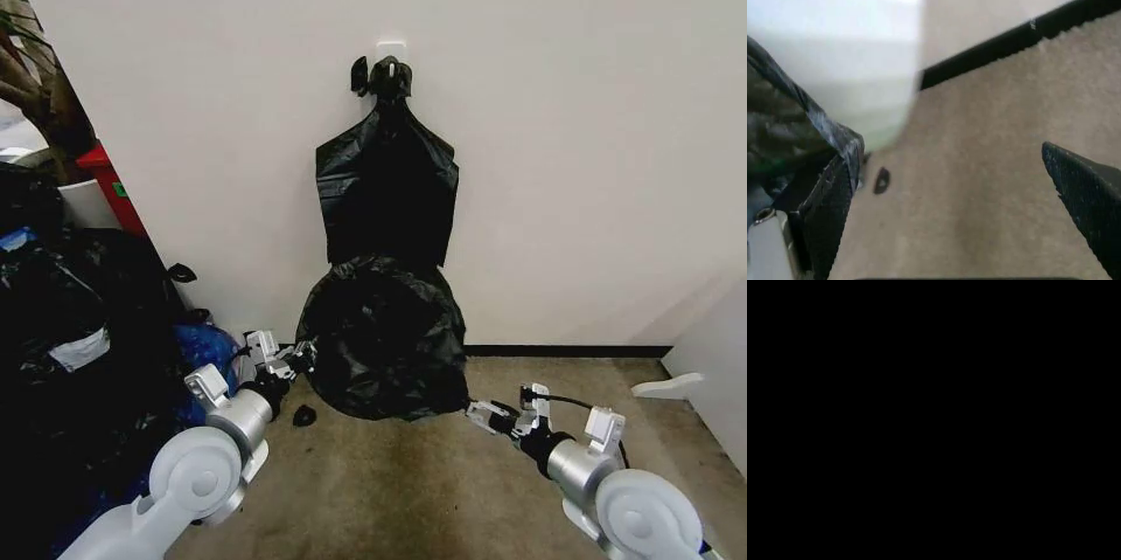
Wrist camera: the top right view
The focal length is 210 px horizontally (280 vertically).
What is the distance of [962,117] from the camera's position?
1.733 ft

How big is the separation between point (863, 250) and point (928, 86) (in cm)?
39.7

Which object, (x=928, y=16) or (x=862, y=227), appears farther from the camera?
(x=862, y=227)

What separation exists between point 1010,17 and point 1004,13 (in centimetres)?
1.5

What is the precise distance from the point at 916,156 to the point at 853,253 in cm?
27.2

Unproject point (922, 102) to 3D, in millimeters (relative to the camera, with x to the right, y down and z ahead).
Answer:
(-38, -87, 627)

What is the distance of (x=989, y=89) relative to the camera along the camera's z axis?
512mm

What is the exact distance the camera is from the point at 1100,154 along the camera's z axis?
34.5cm

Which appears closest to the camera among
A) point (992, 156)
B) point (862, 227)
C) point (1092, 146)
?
point (1092, 146)

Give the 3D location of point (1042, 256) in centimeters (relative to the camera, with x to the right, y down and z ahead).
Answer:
(17.6, 14.2, 34.0)

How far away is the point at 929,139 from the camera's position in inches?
22.16

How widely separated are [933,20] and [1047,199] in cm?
35.9

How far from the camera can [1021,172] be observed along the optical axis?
15.92 inches

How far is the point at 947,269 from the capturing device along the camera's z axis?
1.360 ft

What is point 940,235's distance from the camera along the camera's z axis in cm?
45.0

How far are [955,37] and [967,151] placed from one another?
20.7 centimetres

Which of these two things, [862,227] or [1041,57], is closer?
[1041,57]

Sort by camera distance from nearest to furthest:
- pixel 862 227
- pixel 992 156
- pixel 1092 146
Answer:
pixel 1092 146 → pixel 992 156 → pixel 862 227

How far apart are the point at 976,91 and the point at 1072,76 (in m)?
0.203

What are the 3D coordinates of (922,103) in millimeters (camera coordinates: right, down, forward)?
(-38, -84, 626)

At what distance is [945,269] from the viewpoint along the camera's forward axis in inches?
16.39

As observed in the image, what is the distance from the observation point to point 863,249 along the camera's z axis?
552 millimetres
